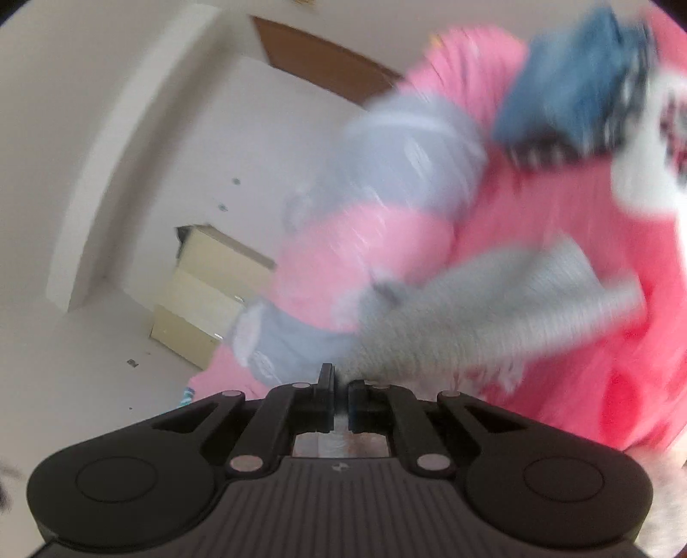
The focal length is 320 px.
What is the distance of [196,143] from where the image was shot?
259.2 centimetres

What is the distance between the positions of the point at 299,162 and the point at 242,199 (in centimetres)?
61.4

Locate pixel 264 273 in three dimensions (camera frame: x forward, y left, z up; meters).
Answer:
(2.371, 0.575, 0.129)

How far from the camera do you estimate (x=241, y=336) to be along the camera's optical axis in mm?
589

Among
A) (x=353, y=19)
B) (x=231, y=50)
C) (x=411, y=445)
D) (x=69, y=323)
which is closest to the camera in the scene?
(x=411, y=445)

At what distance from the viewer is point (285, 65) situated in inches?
92.03

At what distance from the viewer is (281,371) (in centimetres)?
49.2

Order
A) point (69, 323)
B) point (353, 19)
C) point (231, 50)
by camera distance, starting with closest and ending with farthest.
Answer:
point (353, 19)
point (69, 323)
point (231, 50)

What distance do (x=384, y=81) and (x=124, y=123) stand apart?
204.0cm

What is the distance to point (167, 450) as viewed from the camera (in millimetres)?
56

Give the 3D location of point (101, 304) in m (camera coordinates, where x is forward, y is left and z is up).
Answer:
(2.343, 2.219, -0.134)

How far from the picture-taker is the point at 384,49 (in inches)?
62.36

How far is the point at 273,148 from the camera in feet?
8.738

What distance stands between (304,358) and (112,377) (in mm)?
2038

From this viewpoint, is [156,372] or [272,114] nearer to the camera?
[156,372]

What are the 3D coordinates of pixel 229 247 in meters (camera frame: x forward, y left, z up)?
(2.356, 0.862, 0.335)

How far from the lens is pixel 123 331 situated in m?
2.246

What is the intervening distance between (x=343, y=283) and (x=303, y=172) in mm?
2503

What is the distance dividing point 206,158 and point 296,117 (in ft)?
3.045

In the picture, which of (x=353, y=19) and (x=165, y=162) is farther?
(x=165, y=162)

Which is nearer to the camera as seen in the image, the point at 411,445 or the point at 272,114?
the point at 411,445

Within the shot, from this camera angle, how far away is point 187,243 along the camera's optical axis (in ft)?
7.563

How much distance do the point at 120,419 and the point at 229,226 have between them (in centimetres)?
188.3
